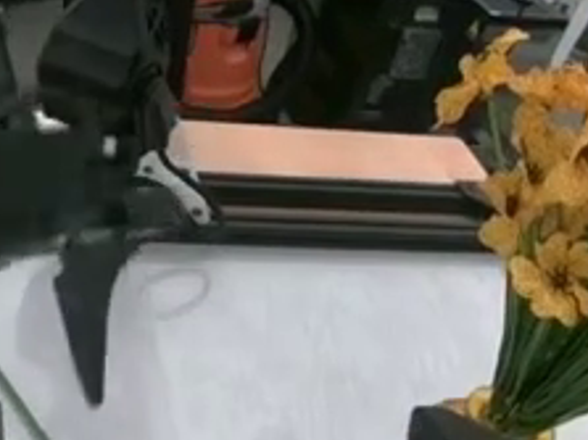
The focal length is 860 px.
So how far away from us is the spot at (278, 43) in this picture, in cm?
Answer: 247 cm
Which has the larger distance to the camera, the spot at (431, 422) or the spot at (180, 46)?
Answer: The spot at (180, 46)
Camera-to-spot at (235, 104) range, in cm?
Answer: 225 cm
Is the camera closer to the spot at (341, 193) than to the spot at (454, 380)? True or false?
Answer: False
